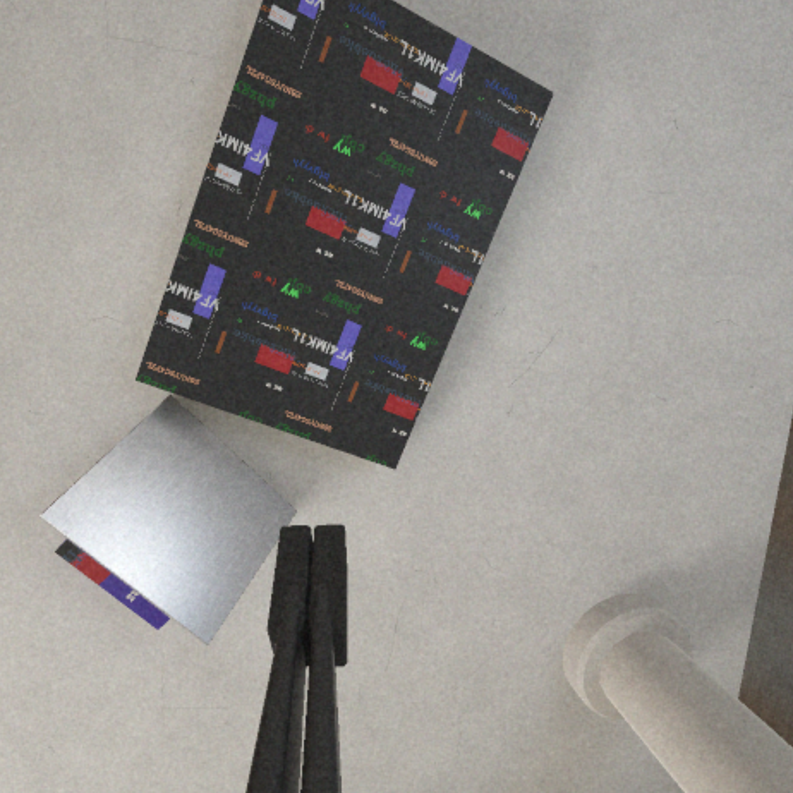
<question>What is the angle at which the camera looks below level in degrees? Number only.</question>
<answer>73</answer>
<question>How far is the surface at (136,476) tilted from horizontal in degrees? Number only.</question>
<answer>41</answer>
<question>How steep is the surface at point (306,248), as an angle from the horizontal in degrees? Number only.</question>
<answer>0</answer>
